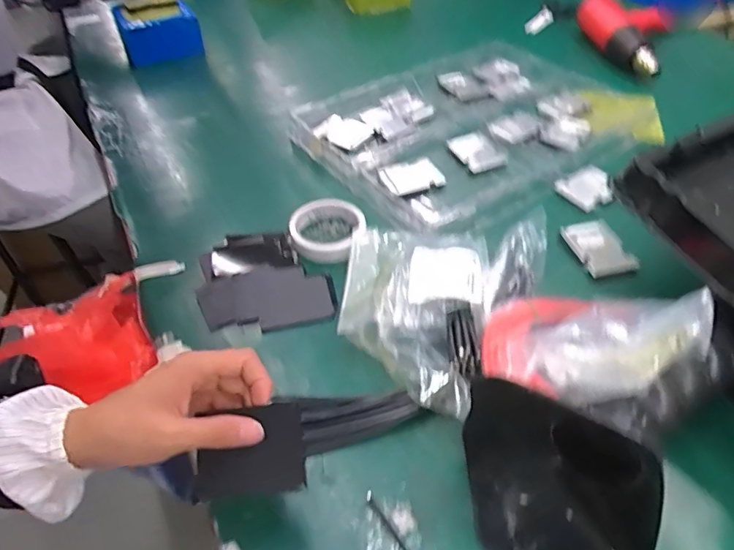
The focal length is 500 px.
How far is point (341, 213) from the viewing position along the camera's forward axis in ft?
2.105

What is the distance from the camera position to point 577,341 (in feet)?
1.166

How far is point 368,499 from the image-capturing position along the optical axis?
0.399 meters

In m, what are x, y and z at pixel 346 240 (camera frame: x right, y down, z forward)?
(-0.025, -0.041, 0.595)

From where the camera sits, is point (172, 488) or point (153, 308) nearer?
point (153, 308)

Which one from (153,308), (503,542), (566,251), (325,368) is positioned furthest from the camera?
(566,251)

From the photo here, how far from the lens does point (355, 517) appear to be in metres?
0.389

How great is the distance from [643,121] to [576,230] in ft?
0.878

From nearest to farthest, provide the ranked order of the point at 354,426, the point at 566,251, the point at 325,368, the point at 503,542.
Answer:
the point at 503,542
the point at 354,426
the point at 325,368
the point at 566,251

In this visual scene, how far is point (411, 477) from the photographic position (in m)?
0.412

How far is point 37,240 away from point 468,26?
1261mm

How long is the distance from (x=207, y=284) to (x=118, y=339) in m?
0.106

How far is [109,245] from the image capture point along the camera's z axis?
0.859 metres

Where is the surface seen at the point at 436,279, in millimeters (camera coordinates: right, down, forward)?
(69, 5, 500)

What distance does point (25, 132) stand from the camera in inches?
32.17

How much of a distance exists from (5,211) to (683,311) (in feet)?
2.994

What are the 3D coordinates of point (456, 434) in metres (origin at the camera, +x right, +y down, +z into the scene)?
(0.078, 0.138, 0.433)

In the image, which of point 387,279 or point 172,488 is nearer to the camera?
point 387,279

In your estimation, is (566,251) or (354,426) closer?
(354,426)

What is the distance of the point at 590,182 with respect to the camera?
2.228 ft

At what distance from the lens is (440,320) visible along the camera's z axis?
0.482 meters

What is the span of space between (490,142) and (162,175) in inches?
18.79

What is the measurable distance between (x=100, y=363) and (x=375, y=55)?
3.713ft
